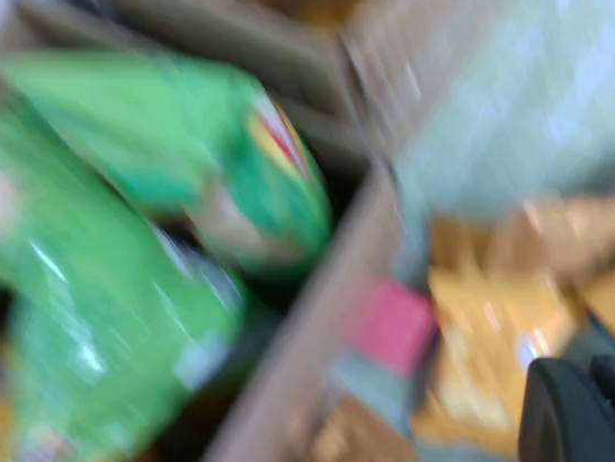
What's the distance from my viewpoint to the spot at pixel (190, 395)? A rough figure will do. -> 28 cm.
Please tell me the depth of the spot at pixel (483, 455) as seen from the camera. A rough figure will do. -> 39 cm.
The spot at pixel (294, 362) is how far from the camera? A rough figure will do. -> 25 cm.
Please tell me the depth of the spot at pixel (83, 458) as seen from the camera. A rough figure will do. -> 25 cm.
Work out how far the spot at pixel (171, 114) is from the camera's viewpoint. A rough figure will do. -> 23 cm.
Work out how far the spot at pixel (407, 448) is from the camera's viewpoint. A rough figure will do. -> 40 cm.
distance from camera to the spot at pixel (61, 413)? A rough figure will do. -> 23 cm.
